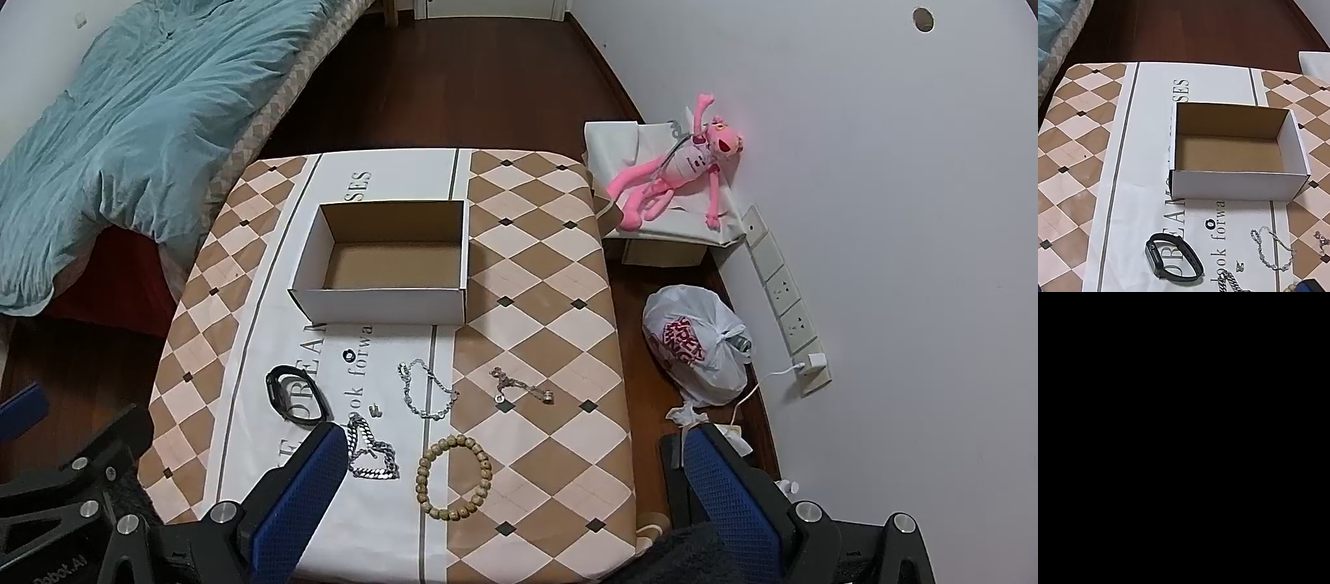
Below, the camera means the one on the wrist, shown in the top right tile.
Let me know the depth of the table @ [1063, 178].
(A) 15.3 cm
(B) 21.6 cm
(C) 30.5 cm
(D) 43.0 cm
(D) 43.0 cm

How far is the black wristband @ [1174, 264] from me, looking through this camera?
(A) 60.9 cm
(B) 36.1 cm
(B) 36.1 cm

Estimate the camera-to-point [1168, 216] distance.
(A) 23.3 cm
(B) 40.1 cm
(B) 40.1 cm

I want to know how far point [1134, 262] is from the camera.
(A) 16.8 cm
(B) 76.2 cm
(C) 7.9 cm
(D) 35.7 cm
(D) 35.7 cm

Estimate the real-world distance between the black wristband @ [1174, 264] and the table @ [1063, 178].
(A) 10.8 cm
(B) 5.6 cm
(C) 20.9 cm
(C) 20.9 cm

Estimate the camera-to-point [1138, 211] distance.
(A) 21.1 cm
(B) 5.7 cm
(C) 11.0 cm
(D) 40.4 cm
(D) 40.4 cm

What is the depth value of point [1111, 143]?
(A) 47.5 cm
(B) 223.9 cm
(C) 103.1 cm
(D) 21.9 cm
(A) 47.5 cm

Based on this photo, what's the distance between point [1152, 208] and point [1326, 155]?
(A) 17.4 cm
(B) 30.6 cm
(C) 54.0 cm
(B) 30.6 cm

